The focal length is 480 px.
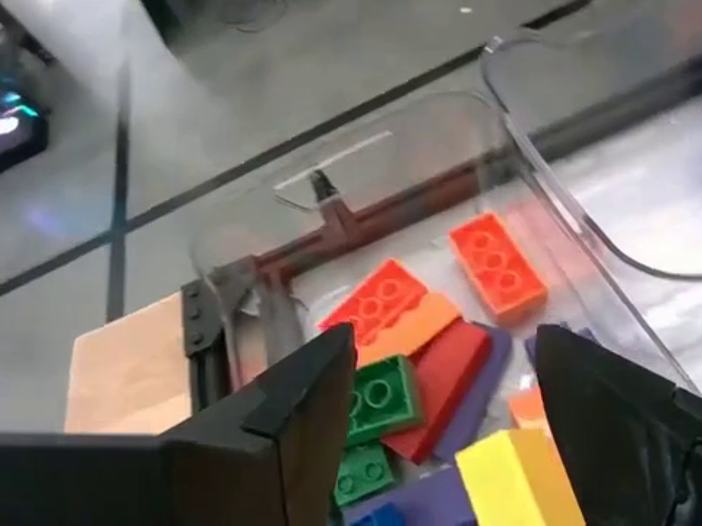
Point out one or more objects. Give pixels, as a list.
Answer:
- bin (559, 205)

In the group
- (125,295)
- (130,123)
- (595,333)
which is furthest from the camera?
(130,123)

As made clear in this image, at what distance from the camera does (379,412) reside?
0.234 m

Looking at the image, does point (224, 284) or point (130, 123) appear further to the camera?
point (130, 123)

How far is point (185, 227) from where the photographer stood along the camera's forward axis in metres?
1.887

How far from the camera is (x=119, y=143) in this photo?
2.413 metres

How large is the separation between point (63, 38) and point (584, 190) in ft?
13.086

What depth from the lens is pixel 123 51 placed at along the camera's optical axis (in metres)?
2.960

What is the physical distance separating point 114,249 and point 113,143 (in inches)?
28.80

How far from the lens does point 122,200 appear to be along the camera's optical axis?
2146mm

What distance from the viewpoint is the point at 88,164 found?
2417 mm

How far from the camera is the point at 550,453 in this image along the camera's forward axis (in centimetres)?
19.6

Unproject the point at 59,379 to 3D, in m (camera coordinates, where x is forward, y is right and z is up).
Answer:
(1.722, -1.015, -0.407)

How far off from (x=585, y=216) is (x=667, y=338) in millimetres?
90

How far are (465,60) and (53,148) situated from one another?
2.190 meters

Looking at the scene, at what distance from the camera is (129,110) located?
255.7 centimetres

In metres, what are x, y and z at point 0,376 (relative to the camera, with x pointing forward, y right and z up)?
(1.850, -1.298, -0.422)

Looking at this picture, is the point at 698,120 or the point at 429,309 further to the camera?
the point at 698,120
